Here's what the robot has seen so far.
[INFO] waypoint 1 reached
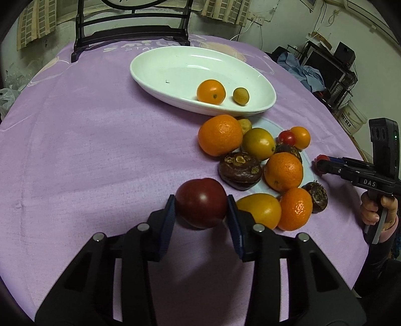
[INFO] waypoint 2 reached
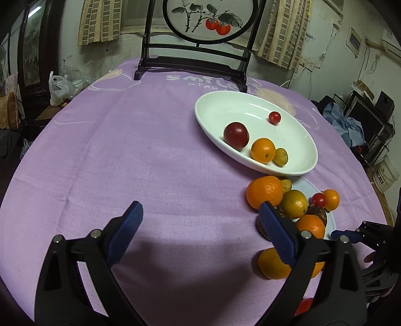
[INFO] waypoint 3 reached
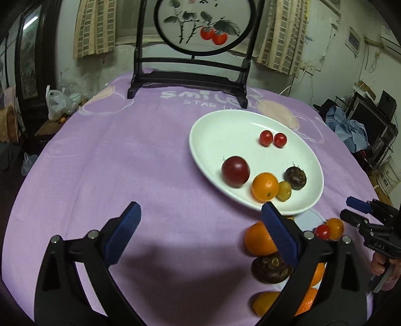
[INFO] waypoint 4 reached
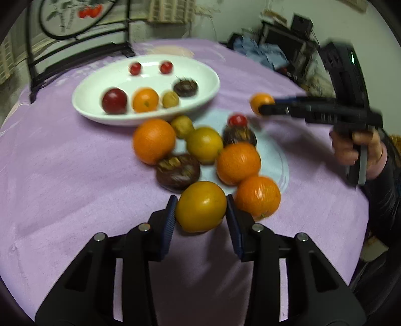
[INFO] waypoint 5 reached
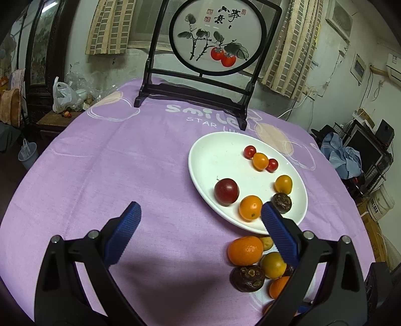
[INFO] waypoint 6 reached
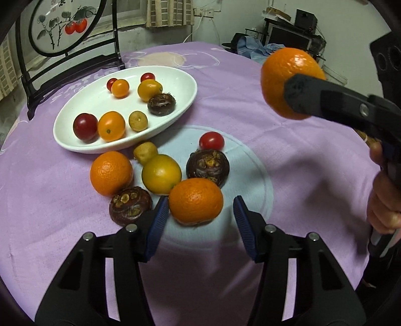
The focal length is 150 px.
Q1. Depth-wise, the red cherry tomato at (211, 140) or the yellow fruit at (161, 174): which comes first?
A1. yellow fruit

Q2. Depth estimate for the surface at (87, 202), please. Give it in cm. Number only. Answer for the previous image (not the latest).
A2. 16.9

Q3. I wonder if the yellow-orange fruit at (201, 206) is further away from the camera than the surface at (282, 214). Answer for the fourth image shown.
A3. no

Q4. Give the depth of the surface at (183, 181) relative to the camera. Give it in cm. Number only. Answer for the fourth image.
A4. 12.9

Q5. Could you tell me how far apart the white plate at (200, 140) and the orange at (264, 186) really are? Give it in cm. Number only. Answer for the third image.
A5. 13.1

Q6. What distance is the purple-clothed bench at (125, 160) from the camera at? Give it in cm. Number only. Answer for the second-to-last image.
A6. 24.6

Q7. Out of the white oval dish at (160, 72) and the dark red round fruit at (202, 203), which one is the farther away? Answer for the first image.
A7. white oval dish

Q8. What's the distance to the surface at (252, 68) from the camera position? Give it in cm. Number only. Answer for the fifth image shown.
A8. 92.9

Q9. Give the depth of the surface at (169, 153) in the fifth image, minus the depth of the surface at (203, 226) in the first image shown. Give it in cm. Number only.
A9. 19.4

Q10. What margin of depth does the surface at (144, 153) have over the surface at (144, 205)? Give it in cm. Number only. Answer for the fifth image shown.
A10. 7.3

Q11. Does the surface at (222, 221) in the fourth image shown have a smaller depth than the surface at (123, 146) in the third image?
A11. yes

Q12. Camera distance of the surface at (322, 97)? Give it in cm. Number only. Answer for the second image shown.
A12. 107.2

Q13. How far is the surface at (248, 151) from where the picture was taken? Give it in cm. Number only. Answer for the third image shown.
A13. 27.8

